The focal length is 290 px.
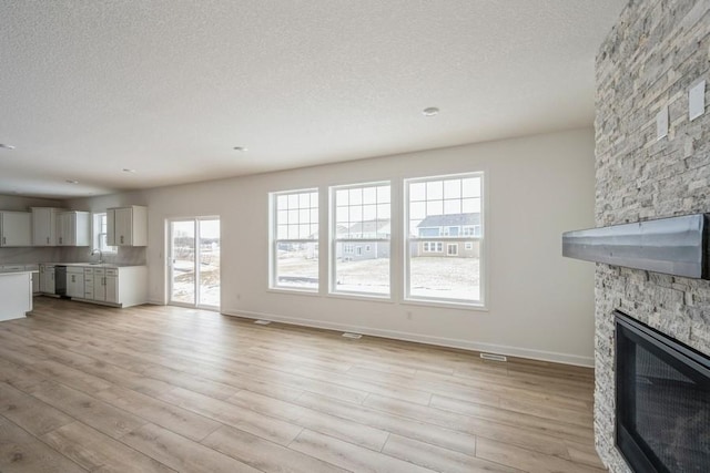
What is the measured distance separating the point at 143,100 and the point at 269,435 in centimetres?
299

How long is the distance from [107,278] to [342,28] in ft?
25.0

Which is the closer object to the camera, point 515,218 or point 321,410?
point 321,410

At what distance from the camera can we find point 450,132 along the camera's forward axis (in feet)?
11.3

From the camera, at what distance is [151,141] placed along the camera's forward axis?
12.1 ft

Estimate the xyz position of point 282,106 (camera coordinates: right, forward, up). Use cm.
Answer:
(-69, 278, 123)

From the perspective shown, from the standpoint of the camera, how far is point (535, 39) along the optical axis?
189 cm

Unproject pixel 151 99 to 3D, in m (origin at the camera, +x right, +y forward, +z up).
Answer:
(-1.80, 2.61, 1.22)

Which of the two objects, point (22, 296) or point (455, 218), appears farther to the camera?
point (22, 296)

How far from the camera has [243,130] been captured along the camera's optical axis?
11.0 feet

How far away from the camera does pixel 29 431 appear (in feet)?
7.16

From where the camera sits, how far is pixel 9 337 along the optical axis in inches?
172

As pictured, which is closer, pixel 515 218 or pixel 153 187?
pixel 515 218

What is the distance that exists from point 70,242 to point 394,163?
8989mm

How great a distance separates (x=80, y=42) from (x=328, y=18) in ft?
5.21

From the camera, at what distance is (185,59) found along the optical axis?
2041 mm

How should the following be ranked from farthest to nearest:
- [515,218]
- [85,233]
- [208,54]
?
[85,233], [515,218], [208,54]

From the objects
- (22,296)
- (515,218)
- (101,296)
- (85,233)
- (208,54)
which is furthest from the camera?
(85,233)

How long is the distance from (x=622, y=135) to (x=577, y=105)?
4.55 ft

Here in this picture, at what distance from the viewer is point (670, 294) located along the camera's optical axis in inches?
49.8

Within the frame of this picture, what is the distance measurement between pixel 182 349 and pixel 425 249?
3551 millimetres

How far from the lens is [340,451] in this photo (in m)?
1.99

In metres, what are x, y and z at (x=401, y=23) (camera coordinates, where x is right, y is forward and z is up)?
(0.27, 1.74, 1.26)
